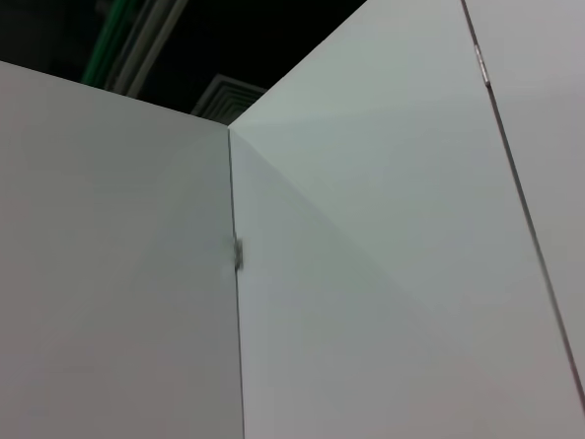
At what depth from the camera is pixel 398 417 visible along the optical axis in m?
0.539

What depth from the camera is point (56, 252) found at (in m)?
0.667

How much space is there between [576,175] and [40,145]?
1.890 feet

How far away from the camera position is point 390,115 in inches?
24.58

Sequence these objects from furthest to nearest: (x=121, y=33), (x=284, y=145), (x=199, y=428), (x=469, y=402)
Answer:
(x=121, y=33)
(x=284, y=145)
(x=199, y=428)
(x=469, y=402)

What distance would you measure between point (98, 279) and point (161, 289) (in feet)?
0.249

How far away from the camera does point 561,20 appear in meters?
0.487

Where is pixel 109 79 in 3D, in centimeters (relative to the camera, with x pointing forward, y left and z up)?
(303.2, 92.8, 70.9)

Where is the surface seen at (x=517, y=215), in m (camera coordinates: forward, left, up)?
(0.485, -0.181, 0.003)

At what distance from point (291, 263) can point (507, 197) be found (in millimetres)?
289

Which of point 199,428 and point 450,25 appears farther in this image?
point 199,428

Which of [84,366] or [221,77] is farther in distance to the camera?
[221,77]

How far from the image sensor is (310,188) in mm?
710

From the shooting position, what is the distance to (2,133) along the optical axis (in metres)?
0.693

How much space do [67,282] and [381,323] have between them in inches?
13.53

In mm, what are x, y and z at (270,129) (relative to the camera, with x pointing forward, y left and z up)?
(807, 29, 122)

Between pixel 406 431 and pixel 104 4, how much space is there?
284.5 cm

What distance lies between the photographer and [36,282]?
642mm

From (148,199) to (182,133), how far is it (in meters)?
0.130

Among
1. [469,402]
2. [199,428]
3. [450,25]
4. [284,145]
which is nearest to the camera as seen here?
[469,402]

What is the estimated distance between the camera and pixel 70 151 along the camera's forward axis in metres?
0.731

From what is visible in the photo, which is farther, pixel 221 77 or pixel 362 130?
pixel 221 77

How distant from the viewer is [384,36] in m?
0.656
